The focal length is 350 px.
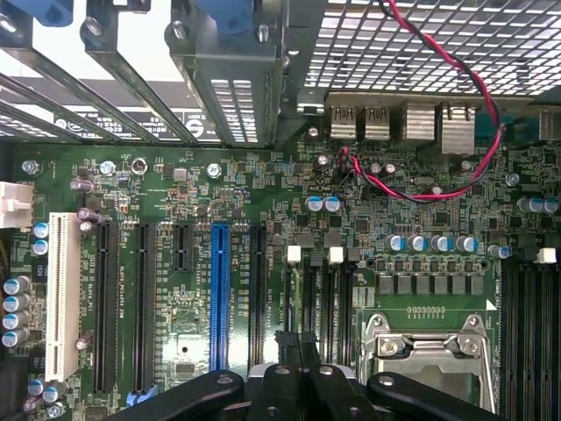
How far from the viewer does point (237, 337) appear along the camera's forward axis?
0.19 metres

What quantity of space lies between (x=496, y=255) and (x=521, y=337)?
5.0 centimetres

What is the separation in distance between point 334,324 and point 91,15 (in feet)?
0.57

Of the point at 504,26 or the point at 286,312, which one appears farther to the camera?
the point at 286,312

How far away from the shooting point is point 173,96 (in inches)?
4.57

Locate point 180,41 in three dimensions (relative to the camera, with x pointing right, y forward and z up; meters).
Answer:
(-0.024, 0.084, 0.042)

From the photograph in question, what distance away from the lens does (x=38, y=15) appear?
78 millimetres

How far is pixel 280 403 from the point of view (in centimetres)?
8.2

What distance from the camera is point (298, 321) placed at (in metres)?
0.19

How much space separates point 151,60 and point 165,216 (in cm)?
11.3

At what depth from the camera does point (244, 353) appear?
19.2cm

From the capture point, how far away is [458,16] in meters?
0.10

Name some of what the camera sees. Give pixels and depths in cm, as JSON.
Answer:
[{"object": "motherboard", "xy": [176, 288], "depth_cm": 19.1}]

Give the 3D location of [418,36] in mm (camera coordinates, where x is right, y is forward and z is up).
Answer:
(36, 89, 46)

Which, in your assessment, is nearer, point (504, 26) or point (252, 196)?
point (504, 26)

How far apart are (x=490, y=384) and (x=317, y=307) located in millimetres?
106

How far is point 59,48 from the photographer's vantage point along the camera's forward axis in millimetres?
86

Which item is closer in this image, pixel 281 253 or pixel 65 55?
pixel 65 55
